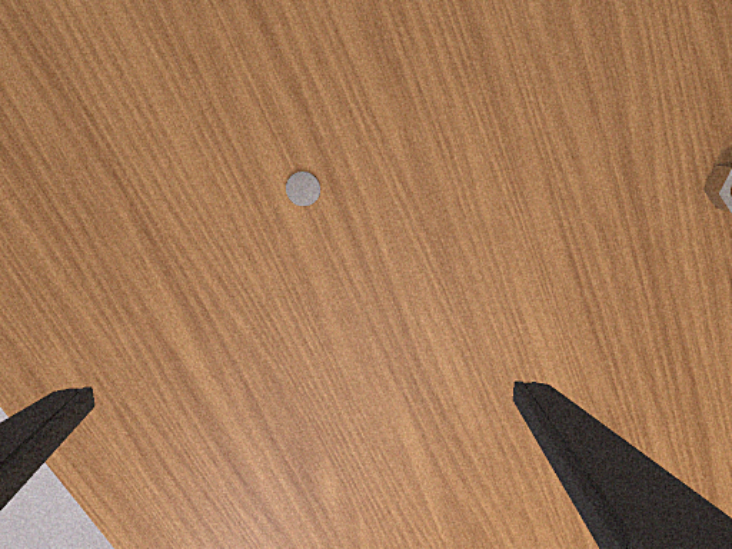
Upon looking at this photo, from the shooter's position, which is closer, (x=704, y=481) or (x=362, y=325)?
(x=362, y=325)

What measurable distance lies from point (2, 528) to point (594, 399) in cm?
132.7

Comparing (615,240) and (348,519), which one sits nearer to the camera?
(615,240)

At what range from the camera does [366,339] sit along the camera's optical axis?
324mm

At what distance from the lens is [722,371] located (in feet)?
1.131

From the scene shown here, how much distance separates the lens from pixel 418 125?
0.283 m

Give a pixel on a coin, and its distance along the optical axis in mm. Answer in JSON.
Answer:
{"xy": [303, 189], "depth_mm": 290}

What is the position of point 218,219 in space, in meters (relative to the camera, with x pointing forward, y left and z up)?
(0.295, 0.084, 0.031)

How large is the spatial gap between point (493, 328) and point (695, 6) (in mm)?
203

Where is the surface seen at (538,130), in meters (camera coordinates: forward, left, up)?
(0.288, -0.095, 0.079)

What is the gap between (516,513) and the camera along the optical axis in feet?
1.232

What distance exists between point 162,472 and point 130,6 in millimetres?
281

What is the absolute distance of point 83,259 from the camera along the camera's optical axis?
0.979ft

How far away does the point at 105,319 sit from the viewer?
311 millimetres

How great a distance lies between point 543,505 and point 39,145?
0.394 m

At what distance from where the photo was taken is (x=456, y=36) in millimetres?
270

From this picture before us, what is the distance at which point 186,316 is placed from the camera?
1.027 ft

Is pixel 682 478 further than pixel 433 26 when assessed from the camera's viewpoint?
Yes
